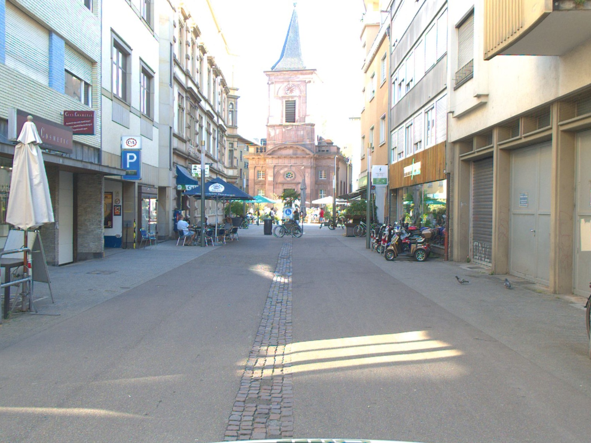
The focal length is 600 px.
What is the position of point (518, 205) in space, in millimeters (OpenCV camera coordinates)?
(5637, -393, 15074)

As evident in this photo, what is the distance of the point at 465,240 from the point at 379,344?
1251 centimetres

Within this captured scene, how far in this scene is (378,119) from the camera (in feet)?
120

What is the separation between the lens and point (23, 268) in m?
9.36

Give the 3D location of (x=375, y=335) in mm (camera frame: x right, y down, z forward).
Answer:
(1056, 1433, 7881)

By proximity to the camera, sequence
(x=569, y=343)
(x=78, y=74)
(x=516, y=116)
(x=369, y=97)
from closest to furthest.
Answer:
(x=569, y=343), (x=516, y=116), (x=78, y=74), (x=369, y=97)

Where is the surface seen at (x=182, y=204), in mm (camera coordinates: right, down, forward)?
(-6440, -943, 34025)

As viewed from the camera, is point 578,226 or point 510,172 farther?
point 510,172

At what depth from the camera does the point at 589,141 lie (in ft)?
37.6

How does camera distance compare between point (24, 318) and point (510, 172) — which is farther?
point (510, 172)

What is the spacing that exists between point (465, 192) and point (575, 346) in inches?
480

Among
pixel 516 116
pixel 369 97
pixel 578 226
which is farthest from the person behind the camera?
pixel 369 97

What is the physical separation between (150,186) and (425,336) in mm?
20129

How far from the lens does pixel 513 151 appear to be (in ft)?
50.4

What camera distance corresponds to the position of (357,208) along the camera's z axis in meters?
37.0

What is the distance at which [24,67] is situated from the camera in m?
13.8

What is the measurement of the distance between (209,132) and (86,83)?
83.8ft

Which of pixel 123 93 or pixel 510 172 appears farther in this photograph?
pixel 123 93

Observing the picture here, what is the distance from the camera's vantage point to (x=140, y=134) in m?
24.4

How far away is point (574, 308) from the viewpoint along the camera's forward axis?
1002 cm

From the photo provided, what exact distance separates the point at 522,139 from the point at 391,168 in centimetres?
1706

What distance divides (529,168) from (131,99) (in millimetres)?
14903

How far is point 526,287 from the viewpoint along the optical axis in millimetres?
12620
